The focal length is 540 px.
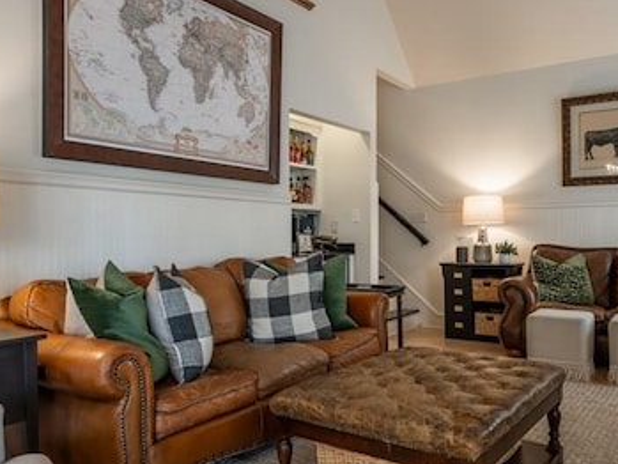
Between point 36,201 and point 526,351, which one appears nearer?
point 36,201

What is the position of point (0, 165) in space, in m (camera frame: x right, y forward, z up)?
(-1.37, 2.55, 0.30)

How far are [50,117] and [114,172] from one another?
0.43 metres

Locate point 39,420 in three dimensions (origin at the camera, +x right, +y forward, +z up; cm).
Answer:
(-104, 221, -73)

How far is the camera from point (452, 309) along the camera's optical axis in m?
5.09

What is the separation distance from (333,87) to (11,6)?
2.56 metres

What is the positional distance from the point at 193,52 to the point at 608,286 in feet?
12.0

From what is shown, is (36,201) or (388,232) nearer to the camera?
(36,201)

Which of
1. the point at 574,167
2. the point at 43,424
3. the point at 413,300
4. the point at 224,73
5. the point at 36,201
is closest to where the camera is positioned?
the point at 43,424

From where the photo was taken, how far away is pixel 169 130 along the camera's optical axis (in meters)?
3.21

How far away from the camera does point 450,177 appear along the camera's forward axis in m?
5.68

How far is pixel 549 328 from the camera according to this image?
3748 millimetres

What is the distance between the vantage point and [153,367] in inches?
83.9

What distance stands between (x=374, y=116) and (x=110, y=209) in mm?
2843

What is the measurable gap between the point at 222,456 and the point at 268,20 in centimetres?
288

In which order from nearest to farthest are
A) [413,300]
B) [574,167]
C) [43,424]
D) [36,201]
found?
[43,424], [36,201], [574,167], [413,300]

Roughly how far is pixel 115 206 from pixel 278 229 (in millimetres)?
1357

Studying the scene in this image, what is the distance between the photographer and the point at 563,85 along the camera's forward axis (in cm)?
495

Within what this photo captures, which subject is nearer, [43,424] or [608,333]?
[43,424]

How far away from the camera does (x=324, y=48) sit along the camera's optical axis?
14.7 feet

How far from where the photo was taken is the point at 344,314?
3.24 meters

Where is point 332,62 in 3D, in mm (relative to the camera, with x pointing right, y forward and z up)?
(208, 4568, 1429)

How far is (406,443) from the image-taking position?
5.32 ft
